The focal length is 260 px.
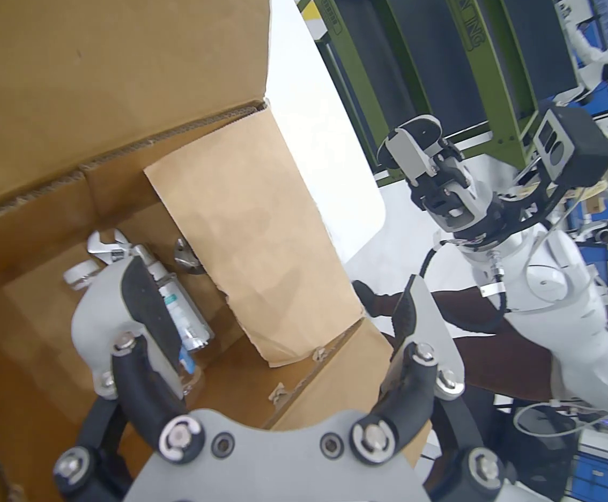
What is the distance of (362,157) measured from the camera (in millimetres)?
524

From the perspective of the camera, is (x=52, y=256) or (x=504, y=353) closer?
(x=52, y=256)

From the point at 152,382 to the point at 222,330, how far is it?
0.917 feet

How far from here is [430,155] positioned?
0.267 meters

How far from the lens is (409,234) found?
1.750 m

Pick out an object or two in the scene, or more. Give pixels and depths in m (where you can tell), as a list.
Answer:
- silver adjustable wrench (108, 245): 0.247 m
- clear bottle (185, 312)

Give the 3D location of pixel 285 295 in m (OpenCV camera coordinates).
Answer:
(-0.018, 0.043, 0.246)

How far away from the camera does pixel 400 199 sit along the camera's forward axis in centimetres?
173.0

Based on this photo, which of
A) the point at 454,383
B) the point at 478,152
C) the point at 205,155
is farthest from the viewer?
the point at 478,152

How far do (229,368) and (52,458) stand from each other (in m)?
0.176

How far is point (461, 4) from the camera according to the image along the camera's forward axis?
0.594m

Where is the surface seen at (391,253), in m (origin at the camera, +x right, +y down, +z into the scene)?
(0.544, 0.017, 1.647)

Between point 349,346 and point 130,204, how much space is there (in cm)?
26.6

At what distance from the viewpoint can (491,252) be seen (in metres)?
0.294

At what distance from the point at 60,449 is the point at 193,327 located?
0.158 metres

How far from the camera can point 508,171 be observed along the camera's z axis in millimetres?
2920

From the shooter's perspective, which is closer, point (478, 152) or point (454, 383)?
point (454, 383)

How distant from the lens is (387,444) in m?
0.053
